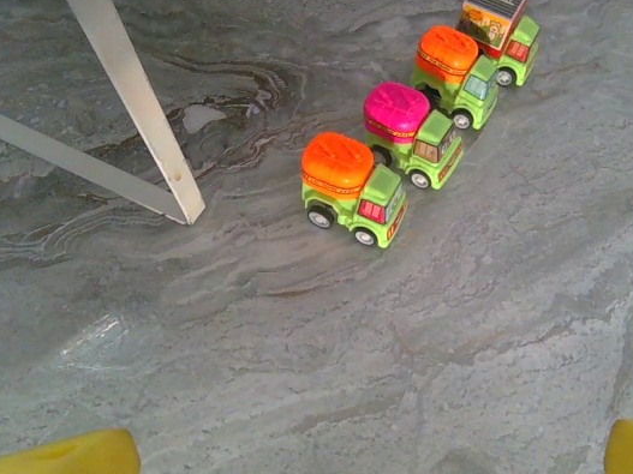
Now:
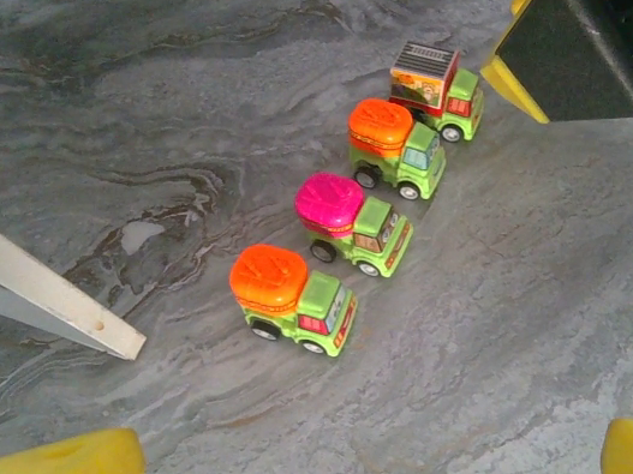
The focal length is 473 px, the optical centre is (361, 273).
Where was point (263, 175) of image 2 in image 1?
[324, 85]
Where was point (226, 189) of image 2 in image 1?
[288, 90]
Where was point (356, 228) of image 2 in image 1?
[419, 135]
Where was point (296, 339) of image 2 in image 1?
[350, 226]
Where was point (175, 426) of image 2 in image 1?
[227, 289]
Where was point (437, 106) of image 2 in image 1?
[498, 47]
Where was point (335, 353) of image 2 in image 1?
[385, 244]
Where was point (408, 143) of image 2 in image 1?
[473, 71]
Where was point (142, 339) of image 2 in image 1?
[203, 205]
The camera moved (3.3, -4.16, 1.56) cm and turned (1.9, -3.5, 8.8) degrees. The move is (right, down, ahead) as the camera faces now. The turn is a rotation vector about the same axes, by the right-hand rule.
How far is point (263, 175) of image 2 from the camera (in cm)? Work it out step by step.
Same point in image 1: (324, 85)
Lens distortion: small
With the camera's turn undone = (324, 85) rotated by (-1.9, 3.5, -8.8) degrees = (327, 109)
Disparity in y = 109 − 175 = -66 px
Pixels from centre = 109 − 273 = -164 px
Depth = (focal length × move down − pixels from centre × move ahead) ÷ disparity = (473 × (-4.16) − (-164) × 1.56) ÷ (-66) = (-1967.68 − (-255.84)) ÷ (-66) = -1711.84 ÷ (-66) = 25.9 cm
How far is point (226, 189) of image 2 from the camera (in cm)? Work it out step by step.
Same point in image 1: (288, 90)
Lens distortion: small
With the camera's turn undone = (288, 90) rotated by (-1.9, 3.5, -8.8) degrees = (293, 120)
Disparity in y = 120 − 189 = -69 px
Pixels from centre = 120 − 273 = -153 px
Depth = (focal length × move down − pixels from centre × move ahead) ÷ disparity = (473 × (-4.16) − (-153) × 1.56) ÷ (-69) = (-1967.68 − (-238.68)) ÷ (-69) = -1729 ÷ (-69) = 25.1 cm
